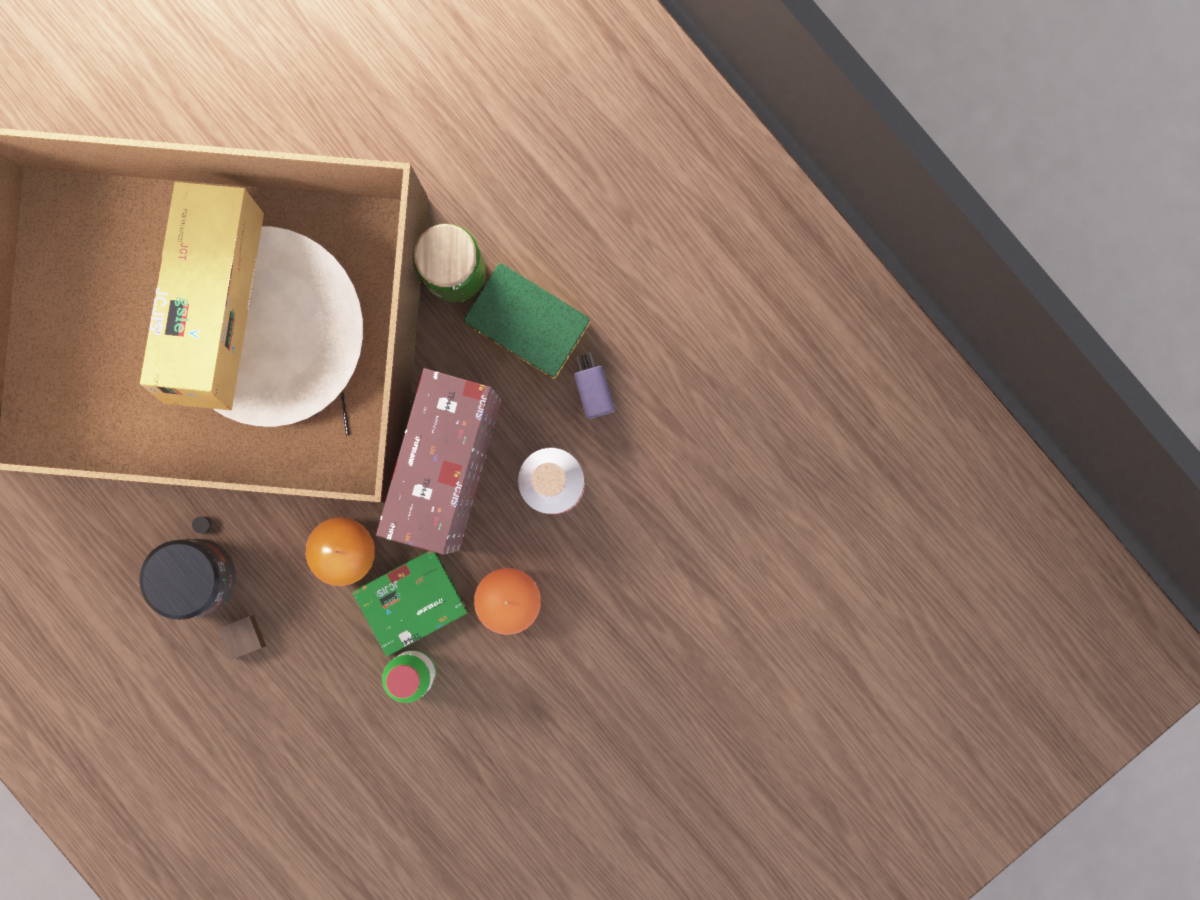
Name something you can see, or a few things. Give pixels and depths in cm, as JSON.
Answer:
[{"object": "box", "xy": [410, 602], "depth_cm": 228.5}, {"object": "cube", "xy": [241, 637], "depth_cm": 228.0}]

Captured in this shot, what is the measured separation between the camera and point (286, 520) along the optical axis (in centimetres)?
231.6

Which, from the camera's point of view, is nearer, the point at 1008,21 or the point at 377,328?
the point at 377,328

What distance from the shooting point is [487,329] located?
2286 millimetres

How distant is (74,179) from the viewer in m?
2.32

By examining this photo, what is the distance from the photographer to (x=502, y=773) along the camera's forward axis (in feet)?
7.57

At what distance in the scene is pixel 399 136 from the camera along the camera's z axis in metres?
2.33

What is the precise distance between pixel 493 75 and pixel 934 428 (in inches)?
21.66

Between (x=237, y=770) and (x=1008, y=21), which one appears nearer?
(x=237, y=770)

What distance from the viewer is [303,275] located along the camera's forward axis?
7.462 ft

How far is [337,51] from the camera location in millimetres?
2328

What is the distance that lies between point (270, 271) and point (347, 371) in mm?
123

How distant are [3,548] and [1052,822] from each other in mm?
1050

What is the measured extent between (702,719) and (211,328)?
23.73 inches

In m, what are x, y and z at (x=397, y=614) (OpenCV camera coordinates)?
(-0.194, 0.158, 2.284)

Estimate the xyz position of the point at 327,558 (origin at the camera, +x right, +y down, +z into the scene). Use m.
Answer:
(-0.258, 0.103, 2.255)

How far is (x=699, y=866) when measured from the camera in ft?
7.57
